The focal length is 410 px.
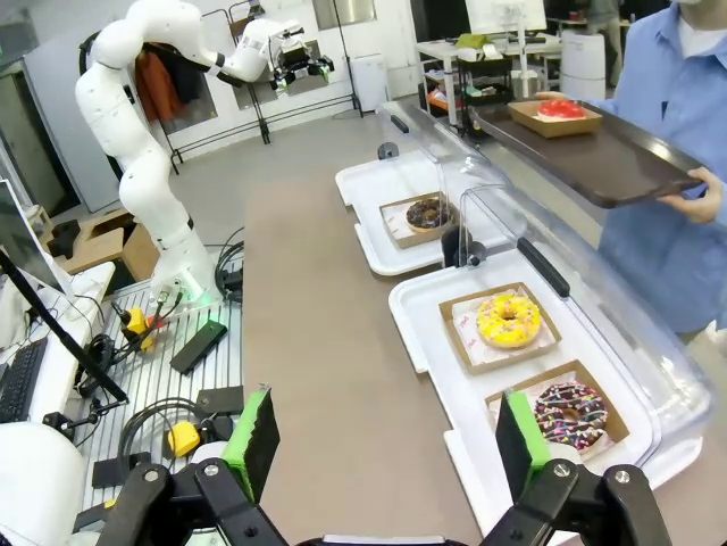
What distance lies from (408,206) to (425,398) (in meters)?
0.450

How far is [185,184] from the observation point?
139.61 inches

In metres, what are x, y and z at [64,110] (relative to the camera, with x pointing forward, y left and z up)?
(3.065, 2.987, 1.715)

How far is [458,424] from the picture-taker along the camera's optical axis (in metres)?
0.487

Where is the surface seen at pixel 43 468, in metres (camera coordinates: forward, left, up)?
(0.275, 0.303, -0.175)

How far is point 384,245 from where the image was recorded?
79.1cm

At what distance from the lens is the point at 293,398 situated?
574 mm

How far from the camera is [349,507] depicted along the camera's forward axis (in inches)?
17.28

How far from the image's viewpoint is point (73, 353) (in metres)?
0.587

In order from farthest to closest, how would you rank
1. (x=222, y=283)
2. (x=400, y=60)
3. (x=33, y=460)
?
(x=400, y=60), (x=222, y=283), (x=33, y=460)

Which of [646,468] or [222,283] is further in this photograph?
[222,283]

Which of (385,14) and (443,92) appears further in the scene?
(385,14)

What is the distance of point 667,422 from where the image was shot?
26.1 cm

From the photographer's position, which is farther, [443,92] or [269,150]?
[269,150]

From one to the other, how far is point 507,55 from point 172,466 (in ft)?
10.745

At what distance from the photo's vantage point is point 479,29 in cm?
250.7

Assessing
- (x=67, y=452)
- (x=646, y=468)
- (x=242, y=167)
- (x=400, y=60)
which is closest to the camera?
(x=67, y=452)

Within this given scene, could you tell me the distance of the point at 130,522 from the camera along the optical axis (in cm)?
7.2

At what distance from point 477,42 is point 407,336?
283.1 cm

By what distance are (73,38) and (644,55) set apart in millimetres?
4353

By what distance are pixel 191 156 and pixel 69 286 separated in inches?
142.25

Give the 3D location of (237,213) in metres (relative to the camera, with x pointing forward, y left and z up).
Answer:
(2.837, 0.905, 0.502)

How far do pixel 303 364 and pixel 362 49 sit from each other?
3981mm
